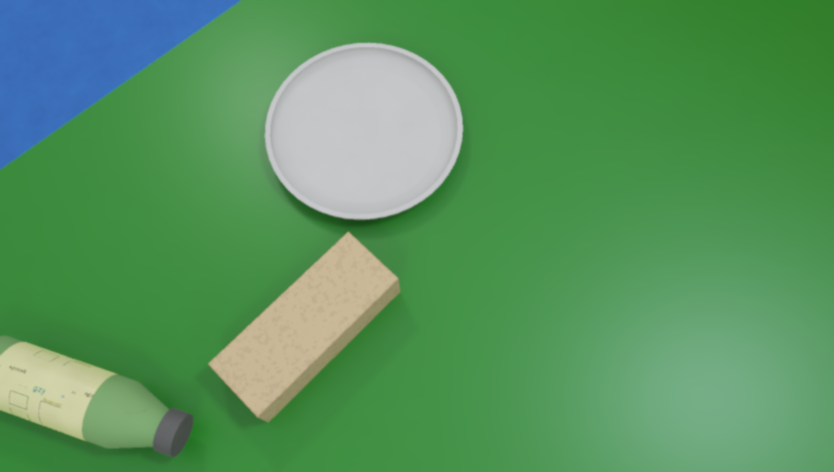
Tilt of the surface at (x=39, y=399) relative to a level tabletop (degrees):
20
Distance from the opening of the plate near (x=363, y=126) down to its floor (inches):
0.4
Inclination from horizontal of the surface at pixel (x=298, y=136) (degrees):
0
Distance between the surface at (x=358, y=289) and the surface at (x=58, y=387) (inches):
8.3
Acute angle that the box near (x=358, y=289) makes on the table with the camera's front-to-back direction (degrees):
47
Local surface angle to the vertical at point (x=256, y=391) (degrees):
90
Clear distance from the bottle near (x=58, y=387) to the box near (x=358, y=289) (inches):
1.2
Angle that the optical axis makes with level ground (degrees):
70
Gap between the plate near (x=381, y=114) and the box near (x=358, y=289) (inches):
0.7
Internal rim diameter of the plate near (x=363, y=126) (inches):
6.0
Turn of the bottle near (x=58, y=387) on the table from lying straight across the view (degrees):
18
